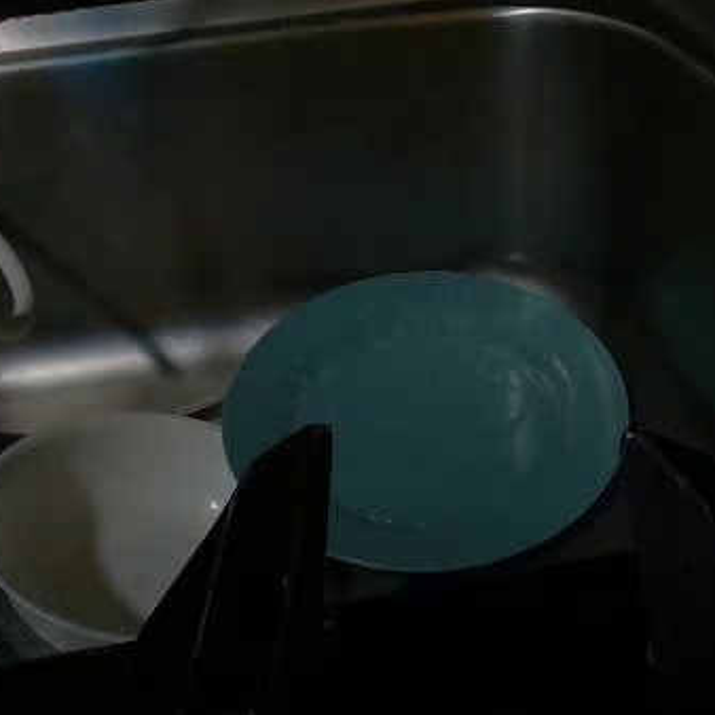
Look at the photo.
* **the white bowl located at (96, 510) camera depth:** 402 mm
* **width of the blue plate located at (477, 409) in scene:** 200 mm
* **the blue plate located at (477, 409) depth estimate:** 455 mm
